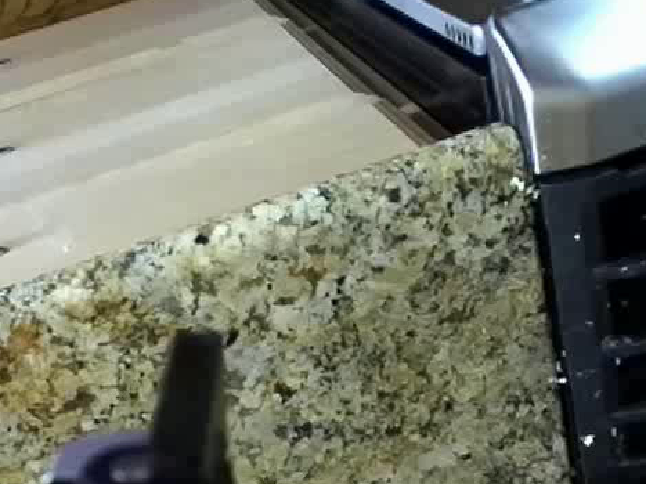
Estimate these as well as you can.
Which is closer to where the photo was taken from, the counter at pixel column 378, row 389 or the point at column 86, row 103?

counter at pixel column 378, row 389

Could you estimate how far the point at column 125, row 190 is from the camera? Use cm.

68.8

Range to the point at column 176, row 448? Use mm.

123

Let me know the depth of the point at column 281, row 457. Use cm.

65.7

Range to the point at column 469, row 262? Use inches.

25.1

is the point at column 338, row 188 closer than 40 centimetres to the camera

no

